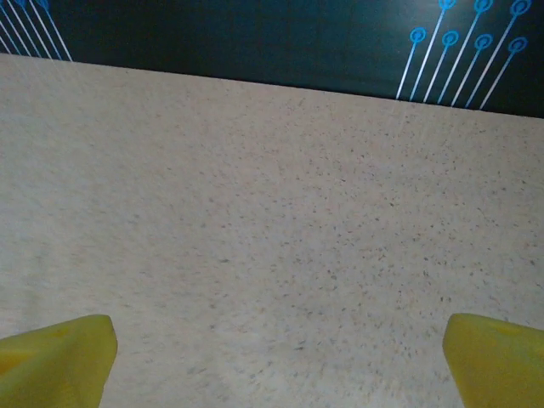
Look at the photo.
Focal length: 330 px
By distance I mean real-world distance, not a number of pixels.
Now find how far the point at column 181, row 137 is from the point at column 249, row 335. Answer in a sentence.
It comes to 257 millimetres.

The point at column 181, row 137 and the point at column 372, row 351: which one is nearer to the camera? Tell me briefly.
Closer: the point at column 372, row 351

The point at column 441, row 382 or the point at column 168, row 263, farther from camera? Answer in a sentence.
The point at column 168, row 263 is more distant.

